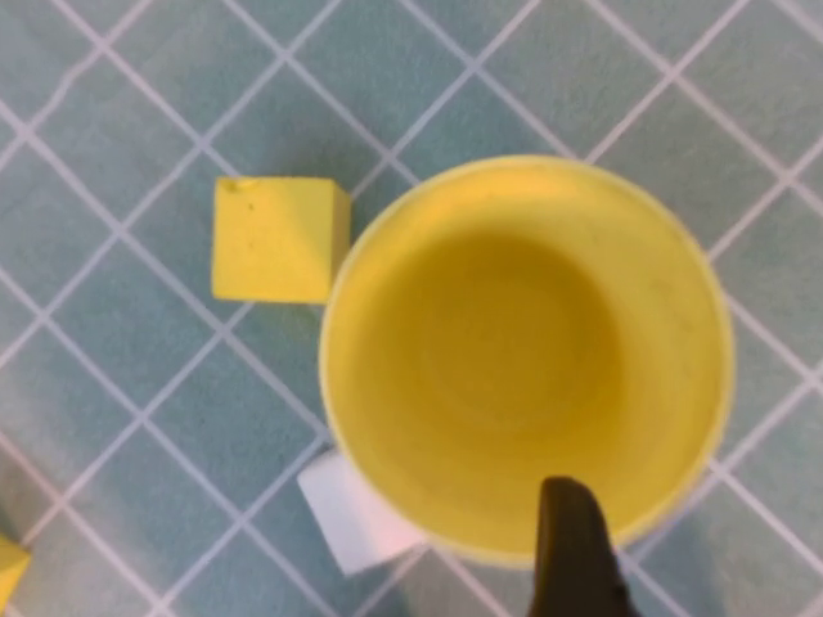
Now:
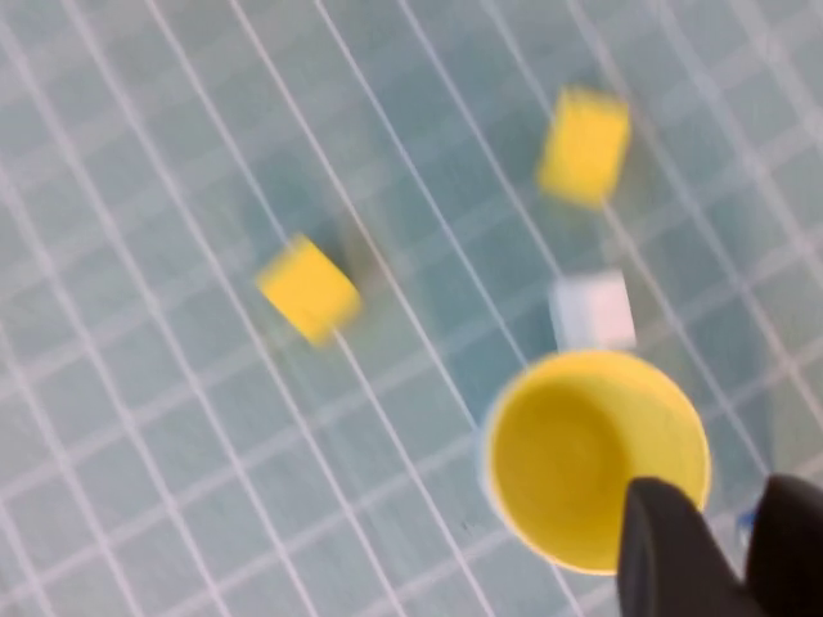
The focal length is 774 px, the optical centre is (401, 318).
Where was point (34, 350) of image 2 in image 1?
out of view
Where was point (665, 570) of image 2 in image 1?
on the gripper
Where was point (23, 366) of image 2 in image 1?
out of view
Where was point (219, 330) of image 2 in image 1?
out of view
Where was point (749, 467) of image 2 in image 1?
out of view
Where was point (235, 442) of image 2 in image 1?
out of view
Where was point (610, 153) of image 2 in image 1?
[292, 214]
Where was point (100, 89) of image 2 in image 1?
out of view
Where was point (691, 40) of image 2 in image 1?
out of view
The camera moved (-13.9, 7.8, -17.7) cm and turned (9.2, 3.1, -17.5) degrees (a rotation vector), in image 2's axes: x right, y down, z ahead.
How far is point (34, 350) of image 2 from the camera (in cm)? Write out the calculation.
Match in image 1: out of view, so can't triangulate
Depth by eye ≈ 40.3 cm
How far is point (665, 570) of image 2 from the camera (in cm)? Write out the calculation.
Match in image 1: it moves with the camera, so can't triangulate
Depth by eye ≈ 8.7 cm
